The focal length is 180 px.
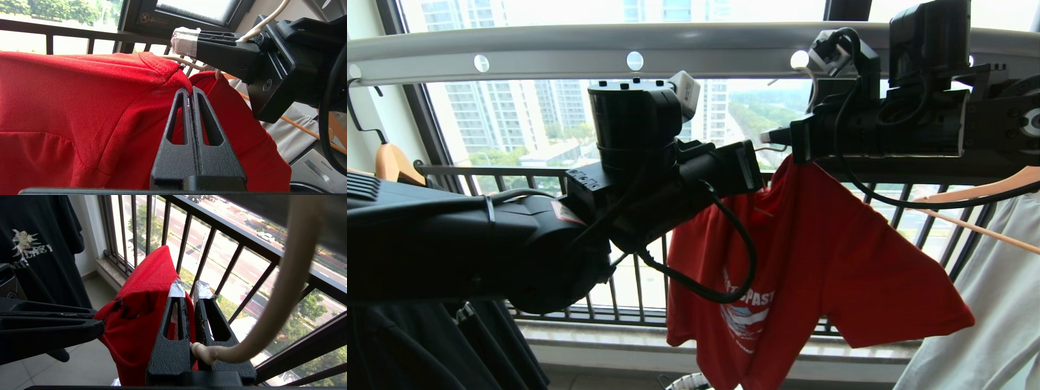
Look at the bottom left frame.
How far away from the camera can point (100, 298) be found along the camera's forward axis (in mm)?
1668

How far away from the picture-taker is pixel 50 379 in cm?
122.2

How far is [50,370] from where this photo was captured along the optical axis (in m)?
1.253

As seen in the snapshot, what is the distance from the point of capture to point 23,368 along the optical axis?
124.4 centimetres

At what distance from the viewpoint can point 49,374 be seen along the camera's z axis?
124.3 centimetres

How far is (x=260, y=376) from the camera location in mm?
971

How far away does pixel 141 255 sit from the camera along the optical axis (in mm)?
1370
